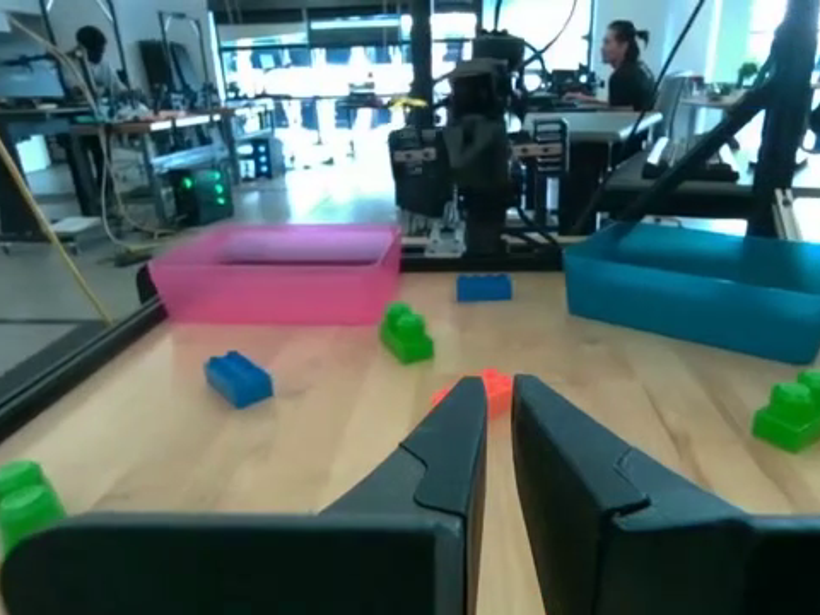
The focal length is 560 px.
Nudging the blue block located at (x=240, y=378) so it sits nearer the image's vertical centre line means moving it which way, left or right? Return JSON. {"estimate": "right"}
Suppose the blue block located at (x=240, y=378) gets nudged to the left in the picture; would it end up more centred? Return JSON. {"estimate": "no"}
